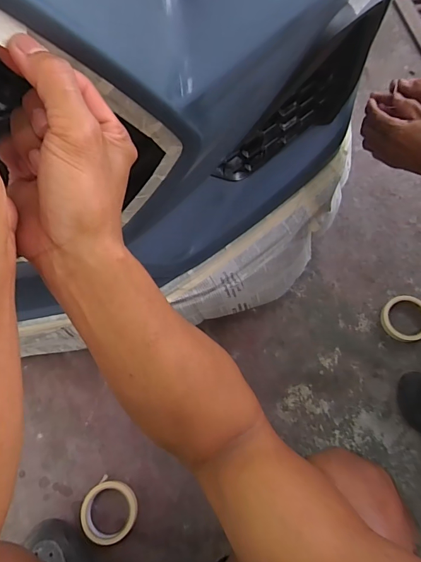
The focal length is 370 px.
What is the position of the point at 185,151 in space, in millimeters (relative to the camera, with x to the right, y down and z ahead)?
(-24, -123, 360)

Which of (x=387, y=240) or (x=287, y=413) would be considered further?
(x=387, y=240)

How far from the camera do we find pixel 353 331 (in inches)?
30.55

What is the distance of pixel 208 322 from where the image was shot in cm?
79.4

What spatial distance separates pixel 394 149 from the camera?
58.8 centimetres

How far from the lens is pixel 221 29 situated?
1.006ft

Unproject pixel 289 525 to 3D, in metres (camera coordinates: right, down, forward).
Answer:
(0.055, 0.172, 0.256)

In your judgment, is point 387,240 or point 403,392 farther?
point 387,240

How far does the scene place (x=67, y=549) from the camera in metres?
0.620

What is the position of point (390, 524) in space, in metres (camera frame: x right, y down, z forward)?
(0.155, 0.209, 0.312)

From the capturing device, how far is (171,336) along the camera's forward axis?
281 mm

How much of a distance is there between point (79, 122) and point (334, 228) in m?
0.734

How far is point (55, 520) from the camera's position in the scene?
647 millimetres

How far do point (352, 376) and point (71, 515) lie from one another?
23.41 inches

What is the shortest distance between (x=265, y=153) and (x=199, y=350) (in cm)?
42.9

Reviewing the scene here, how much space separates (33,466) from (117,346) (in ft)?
1.991

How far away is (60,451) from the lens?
0.720m

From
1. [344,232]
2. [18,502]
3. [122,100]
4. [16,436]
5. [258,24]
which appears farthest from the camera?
[344,232]

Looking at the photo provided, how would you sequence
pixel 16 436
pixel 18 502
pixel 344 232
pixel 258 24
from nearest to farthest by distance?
pixel 16 436 < pixel 258 24 < pixel 18 502 < pixel 344 232

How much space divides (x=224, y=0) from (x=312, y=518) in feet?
1.307

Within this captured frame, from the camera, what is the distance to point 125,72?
0.868ft

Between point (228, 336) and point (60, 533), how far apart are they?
0.453m

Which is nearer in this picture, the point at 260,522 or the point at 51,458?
the point at 260,522
